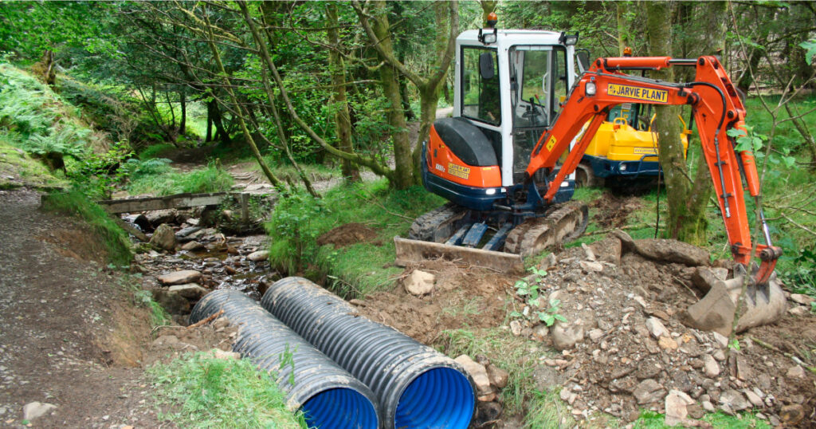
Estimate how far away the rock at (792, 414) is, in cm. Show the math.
Opposite edges: (779, 414), (805, 414)
True size ≈ 17.7 cm
Size in pixels = 805 - 779 = 26 px
Focal length ≈ 540 px
Distance from the camera = focal length · true size / size in pixels = 540 · 17.7 / 26 = 367.6 cm
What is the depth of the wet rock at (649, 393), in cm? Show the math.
Opposite edges: (637, 402), (662, 385)
True size ≈ 23.5 cm
Size in pixels = √((662 - 637)² + (402 - 385)²) = 30 px
Distance from the camera = focal length · true size / size in pixels = 540 · 23.5 / 30 = 423.0 cm
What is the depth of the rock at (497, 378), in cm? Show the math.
Opposite edges: (497, 367), (497, 388)
True size ≈ 18.7 cm
Size in pixels = 388 - 367 = 21 px
Distance from the camera = focal length · true size / size in pixels = 540 · 18.7 / 21 = 480.9 cm
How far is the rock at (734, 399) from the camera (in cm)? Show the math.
Opposite edges: (721, 392), (749, 407)
True size ≈ 22.6 cm
Size in pixels = √((749 - 721)² + (407 - 392)²) = 32 px
Distance from the camera = focal length · true size / size in pixels = 540 · 22.6 / 32 = 381.4 cm
